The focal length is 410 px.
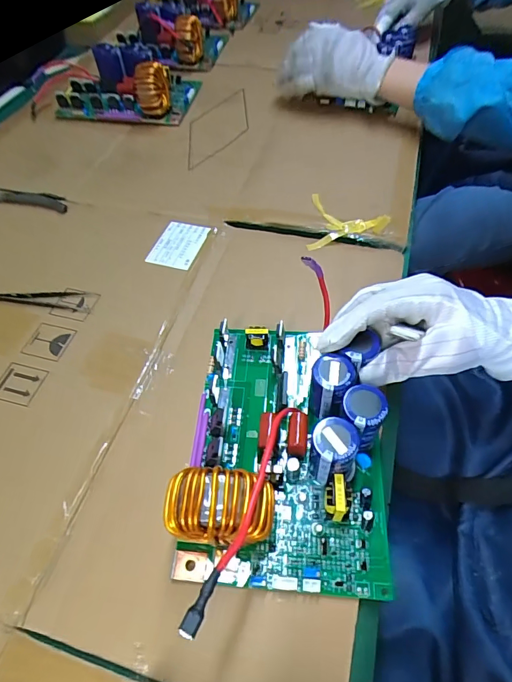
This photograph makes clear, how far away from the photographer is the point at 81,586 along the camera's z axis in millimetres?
270

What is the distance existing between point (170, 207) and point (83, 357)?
21.3 cm

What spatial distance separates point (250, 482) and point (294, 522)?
2.42 inches

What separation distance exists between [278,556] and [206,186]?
0.413 metres

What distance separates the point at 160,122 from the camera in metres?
0.599

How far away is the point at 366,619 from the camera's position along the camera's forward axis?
0.251 meters

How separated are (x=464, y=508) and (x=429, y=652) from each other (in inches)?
4.51

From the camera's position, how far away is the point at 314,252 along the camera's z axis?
43.8 cm

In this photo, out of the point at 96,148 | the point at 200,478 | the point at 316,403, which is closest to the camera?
the point at 200,478

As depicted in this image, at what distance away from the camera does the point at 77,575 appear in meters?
0.274

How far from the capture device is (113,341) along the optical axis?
1.251 ft

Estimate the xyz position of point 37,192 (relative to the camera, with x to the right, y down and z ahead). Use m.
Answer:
(-0.269, -0.182, 0.511)

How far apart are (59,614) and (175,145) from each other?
1.736 feet

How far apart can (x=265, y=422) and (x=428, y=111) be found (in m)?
0.441

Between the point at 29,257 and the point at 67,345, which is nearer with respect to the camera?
the point at 67,345

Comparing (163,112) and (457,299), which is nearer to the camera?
(457,299)

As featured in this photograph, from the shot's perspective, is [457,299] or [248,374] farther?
[248,374]

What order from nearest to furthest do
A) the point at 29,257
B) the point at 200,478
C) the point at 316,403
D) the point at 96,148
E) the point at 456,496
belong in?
the point at 200,478 → the point at 316,403 → the point at 456,496 → the point at 29,257 → the point at 96,148

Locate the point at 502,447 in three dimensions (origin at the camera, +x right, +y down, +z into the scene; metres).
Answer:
(0.224, 0.097, 0.376)

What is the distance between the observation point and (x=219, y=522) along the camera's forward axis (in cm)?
22.7

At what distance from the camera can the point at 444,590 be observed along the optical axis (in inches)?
12.48

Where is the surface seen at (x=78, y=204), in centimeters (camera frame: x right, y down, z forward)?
(-21.7, -16.7, 50.7)

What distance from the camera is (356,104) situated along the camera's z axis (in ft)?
1.922
